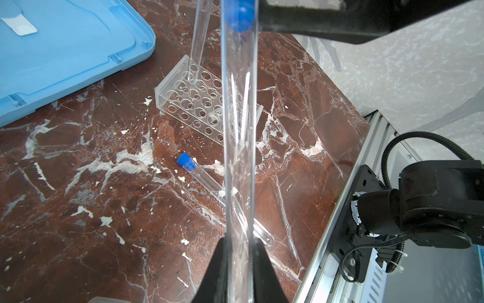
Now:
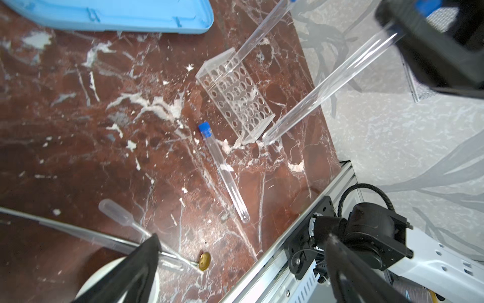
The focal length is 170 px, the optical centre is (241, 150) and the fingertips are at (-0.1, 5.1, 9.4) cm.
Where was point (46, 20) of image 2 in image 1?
out of view
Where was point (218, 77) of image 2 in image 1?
[184, 95]
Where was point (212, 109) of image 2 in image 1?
[188, 134]
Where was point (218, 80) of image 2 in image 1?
[184, 99]
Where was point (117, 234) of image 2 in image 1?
out of view
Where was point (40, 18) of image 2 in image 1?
out of view
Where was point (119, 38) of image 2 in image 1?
[56, 110]
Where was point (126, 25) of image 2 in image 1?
[58, 92]
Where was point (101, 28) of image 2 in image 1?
[31, 109]
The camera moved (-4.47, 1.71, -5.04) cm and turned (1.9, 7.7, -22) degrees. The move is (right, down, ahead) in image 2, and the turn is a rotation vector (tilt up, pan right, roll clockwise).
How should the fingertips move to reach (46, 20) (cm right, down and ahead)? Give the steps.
In image 1: out of view, so can't triangulate
Estimated depth ≈ 16.7 cm
Right of the camera ≈ -19.2 cm
Down from the camera ≈ -12.0 cm
Offset = (right, down, depth) - fingertips = (-19.2, -12.0, 16.7) - (-0.1, 5.1, 9.4) = (-19.1, -17.1, 7.3) cm
Between the fingers? no
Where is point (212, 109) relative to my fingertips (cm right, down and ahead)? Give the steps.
In image 1: (188, 134)
Lens distortion: small
Without the rotation = (188, 134) rotated by (-1.9, -7.7, 22) degrees = (172, 115)
Shift in x = 172 - 212 = -40 px
Pixels from centre = 172 - 241 = -69 px
Depth = (focal length * move right - pixels from centre * move ahead) / shift = (170 * (-4.47) - (-69) * (-5.04)) / (-40) = (-759.9 - 347.76) / (-40) = -1107.66 / (-40) = 27.7 cm
Right of the camera ≈ -4.7 cm
Down from the camera ≈ -6.3 cm
Offset = (right, down, depth) - fingertips = (-4.7, -6.3, 27.7) - (-0.1, 5.1, 9.4) = (-4.6, -11.4, 18.3) cm
Between the fingers? no
